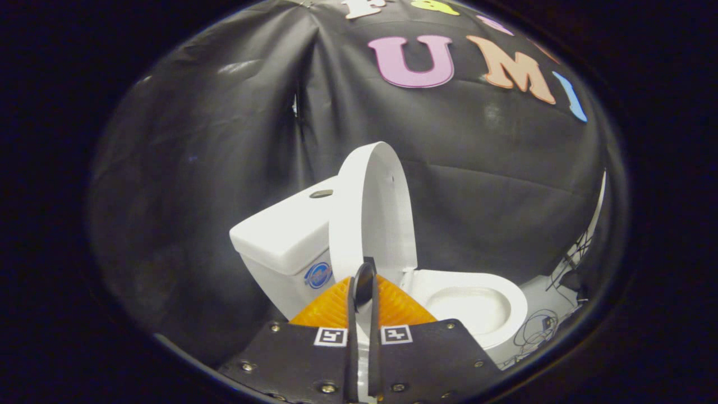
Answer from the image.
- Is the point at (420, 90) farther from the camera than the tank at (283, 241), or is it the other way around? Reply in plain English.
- The point at (420, 90) is deeper.
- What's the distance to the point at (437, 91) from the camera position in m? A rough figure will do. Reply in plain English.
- It's about 0.48 metres away.
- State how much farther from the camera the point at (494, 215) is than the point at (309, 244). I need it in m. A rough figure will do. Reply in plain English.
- Estimated 0.37 metres.
